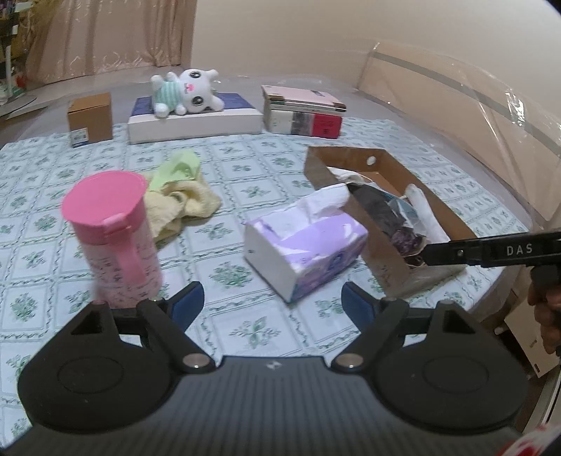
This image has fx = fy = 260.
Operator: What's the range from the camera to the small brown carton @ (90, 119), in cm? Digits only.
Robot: 51.5
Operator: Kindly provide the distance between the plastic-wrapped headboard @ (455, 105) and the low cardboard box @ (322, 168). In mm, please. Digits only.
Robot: 1220
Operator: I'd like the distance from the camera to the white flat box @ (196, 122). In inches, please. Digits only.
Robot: 23.8
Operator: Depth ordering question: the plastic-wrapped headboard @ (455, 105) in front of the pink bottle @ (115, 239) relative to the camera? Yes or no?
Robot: No.
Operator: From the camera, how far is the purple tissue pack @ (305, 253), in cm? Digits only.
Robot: 28.2
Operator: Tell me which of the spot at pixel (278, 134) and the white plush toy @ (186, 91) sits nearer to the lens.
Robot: white plush toy @ (186, 91)
